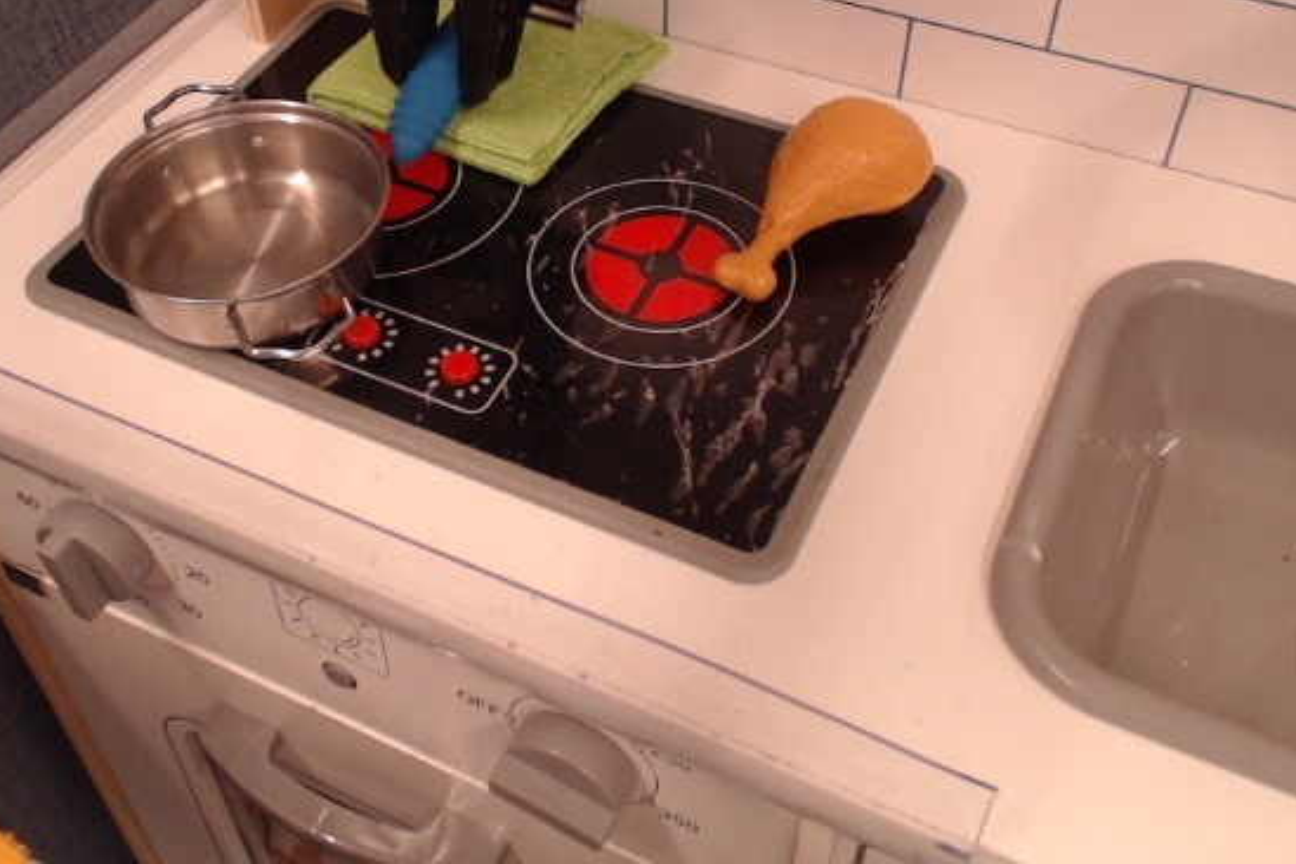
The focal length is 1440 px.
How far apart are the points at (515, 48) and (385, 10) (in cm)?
4.9
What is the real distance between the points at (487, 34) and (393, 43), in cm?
4.1
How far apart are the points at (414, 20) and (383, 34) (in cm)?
1.4
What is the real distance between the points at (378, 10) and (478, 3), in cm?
4.2
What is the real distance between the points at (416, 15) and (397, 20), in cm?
1.5
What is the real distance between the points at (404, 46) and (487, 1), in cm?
4.7
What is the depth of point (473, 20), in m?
0.50
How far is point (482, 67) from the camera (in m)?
0.51
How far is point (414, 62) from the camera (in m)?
0.54
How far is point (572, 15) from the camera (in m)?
0.50
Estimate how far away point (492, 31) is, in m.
0.50
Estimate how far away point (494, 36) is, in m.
0.50
